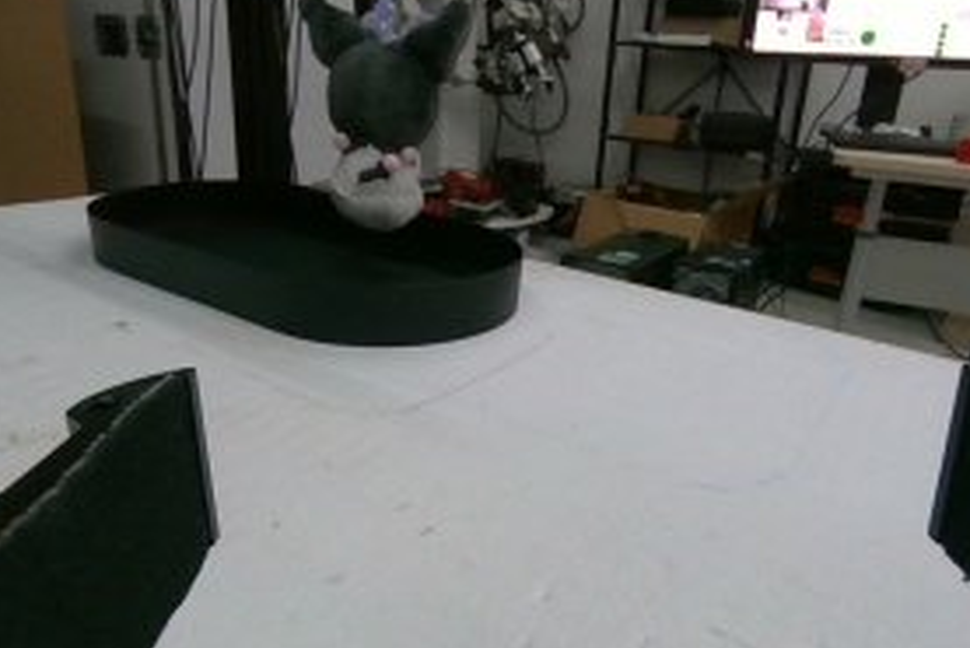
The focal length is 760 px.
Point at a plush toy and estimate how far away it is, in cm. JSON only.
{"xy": [390, 68], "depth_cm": 42.0}
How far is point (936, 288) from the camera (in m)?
1.684
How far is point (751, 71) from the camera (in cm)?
287.5
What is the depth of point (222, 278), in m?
0.379
